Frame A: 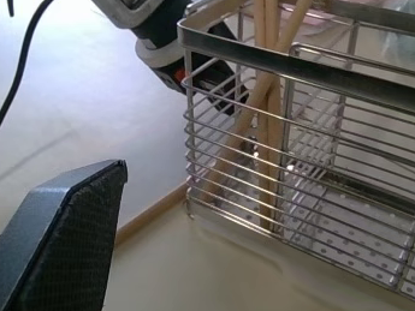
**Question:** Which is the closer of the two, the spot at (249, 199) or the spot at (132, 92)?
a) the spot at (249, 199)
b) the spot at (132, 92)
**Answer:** a)

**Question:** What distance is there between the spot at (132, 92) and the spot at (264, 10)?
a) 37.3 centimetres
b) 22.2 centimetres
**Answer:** b)

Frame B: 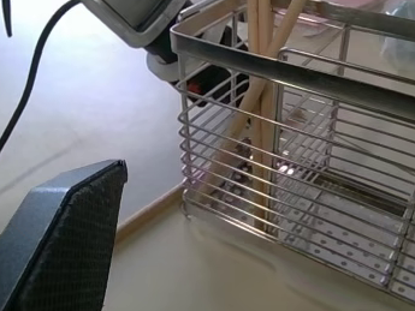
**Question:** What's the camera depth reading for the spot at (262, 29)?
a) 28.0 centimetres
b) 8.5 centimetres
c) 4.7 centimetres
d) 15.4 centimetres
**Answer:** a)

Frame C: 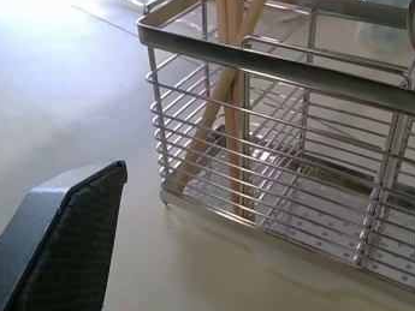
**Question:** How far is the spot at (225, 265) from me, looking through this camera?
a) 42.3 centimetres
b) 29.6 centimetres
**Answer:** b)

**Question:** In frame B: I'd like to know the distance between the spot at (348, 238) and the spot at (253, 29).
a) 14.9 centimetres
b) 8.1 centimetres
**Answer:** a)

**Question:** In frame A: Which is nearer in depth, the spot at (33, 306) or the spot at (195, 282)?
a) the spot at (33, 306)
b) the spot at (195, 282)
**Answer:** a)

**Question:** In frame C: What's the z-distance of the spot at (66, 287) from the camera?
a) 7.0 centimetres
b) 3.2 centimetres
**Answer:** a)

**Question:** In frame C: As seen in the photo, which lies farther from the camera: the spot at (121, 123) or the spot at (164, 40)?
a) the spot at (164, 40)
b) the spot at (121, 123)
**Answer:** b)

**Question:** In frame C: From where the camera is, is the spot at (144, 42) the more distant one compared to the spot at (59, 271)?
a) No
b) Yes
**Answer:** b)

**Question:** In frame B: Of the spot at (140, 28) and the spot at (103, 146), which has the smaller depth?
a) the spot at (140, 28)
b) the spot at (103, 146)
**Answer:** a)

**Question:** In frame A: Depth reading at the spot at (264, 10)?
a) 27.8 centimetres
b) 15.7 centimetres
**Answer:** a)

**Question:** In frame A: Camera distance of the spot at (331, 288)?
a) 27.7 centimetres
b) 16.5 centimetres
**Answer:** a)

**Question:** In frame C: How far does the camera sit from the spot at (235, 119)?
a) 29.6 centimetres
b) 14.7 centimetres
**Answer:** a)

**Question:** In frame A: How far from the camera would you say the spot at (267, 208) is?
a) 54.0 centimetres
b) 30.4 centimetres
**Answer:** b)

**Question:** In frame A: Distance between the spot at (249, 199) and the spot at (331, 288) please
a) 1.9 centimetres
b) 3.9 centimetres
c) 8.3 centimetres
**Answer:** c)

